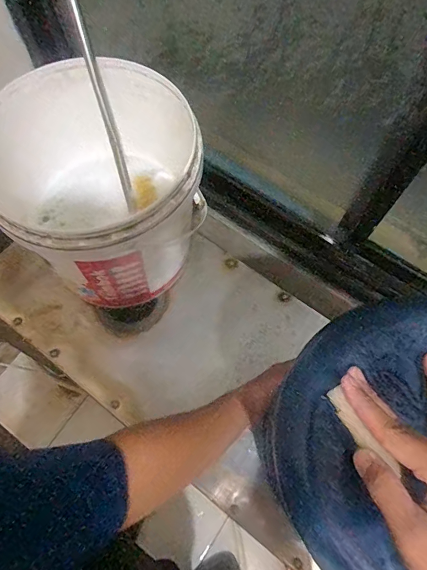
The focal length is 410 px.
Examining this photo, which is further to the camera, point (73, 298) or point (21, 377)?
point (21, 377)

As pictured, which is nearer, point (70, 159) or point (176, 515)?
point (70, 159)

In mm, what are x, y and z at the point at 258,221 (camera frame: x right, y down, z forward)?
(84, -123, 791)

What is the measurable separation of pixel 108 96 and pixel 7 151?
180 mm

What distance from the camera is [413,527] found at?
0.263 meters

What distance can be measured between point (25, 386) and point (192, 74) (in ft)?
3.794

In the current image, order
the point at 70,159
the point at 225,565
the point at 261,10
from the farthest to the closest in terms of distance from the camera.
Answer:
the point at 225,565 → the point at 70,159 → the point at 261,10

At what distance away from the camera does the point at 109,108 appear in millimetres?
663

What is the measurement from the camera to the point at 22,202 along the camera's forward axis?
726 millimetres

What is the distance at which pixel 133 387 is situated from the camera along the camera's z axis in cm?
72.1

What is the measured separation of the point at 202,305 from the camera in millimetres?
773

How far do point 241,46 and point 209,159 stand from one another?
21.8cm

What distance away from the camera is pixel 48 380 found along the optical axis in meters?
1.371

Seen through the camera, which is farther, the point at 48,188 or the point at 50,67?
the point at 48,188

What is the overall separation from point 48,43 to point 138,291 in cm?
58.5

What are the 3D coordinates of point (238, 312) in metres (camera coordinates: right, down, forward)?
(0.045, 0.049, 0.775)

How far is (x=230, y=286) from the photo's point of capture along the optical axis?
2.573 ft

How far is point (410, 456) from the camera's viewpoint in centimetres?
28.9

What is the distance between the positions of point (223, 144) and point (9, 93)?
331mm

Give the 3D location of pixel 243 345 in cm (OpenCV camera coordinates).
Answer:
(5.4, 10.9, 76.5)

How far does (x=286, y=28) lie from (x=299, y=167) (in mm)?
267

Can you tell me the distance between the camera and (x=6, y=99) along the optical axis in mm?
561

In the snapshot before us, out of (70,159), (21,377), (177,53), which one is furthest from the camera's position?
(21,377)
